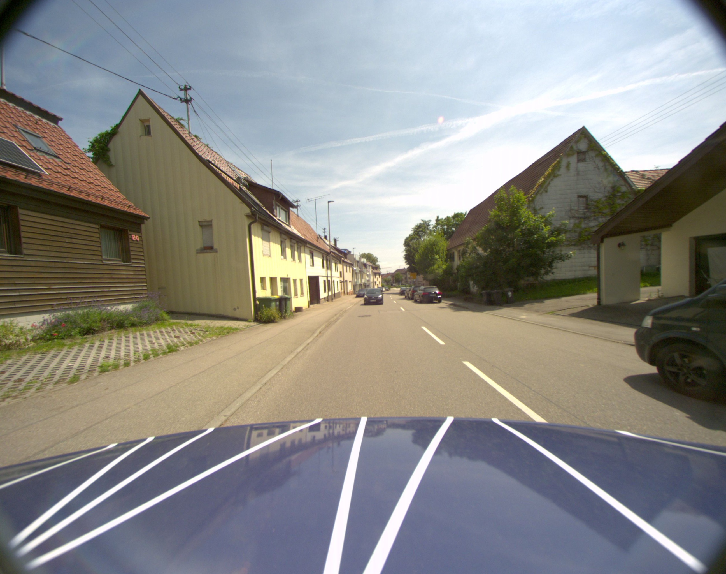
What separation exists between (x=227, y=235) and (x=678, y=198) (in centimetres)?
1614

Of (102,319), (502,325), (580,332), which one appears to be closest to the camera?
(102,319)

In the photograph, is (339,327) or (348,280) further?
(348,280)

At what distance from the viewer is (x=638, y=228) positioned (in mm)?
9912

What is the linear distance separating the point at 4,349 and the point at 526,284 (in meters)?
21.7

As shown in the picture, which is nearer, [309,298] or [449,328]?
[449,328]

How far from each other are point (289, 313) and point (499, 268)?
13.2 metres

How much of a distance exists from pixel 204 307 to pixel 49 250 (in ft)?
15.3

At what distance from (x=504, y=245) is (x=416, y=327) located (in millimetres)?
9482

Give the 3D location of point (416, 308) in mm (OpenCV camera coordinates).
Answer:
(3792, 1340, 18740)

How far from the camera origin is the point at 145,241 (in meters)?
10.1

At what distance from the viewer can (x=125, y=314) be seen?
7176 millimetres

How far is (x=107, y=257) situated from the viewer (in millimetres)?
7867

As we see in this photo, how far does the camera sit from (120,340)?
6.62 m

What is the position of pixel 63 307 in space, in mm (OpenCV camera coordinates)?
(-7260, 435, 6147)

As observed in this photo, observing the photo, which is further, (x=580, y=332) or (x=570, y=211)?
(x=570, y=211)

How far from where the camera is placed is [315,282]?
21.9 metres

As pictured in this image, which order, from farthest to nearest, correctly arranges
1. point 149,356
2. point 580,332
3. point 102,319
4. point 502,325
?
1. point 502,325
2. point 580,332
3. point 102,319
4. point 149,356

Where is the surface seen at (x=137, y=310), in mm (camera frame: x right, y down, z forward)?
(-7037, 624, 7902)

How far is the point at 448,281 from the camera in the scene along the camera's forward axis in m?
32.8

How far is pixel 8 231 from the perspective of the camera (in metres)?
5.37

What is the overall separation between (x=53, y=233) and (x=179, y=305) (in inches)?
183

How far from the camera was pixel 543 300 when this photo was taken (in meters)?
15.1
